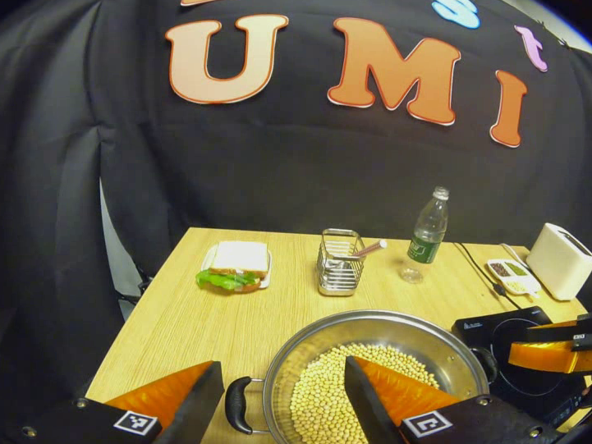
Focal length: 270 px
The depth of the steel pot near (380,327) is 320 millimetres.
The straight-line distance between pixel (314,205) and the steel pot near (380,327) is 479 millimetres.
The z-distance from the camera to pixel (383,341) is 319 millimetres.
